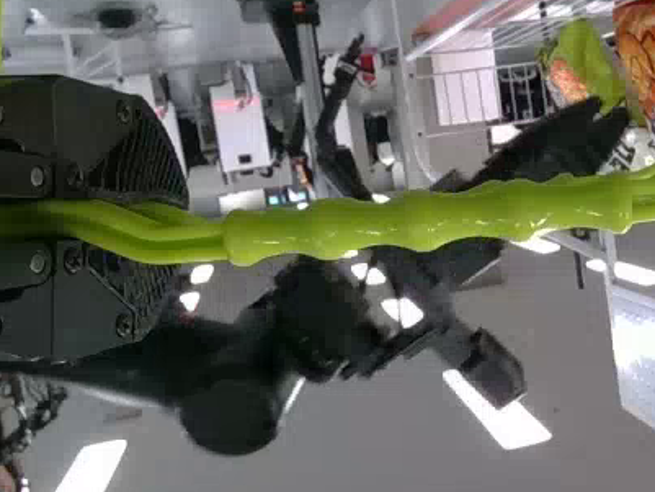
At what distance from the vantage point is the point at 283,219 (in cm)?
14.8

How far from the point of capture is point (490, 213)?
140 millimetres

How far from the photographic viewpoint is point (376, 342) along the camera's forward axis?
17.84 inches

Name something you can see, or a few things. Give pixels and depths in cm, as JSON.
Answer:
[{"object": "basket handles", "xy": [436, 211], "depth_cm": 14.3}]

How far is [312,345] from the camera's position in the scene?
461 mm

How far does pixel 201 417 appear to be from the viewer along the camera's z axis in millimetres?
442
